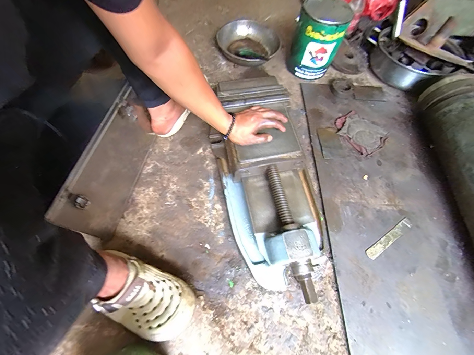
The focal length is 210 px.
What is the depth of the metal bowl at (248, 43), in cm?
88.2
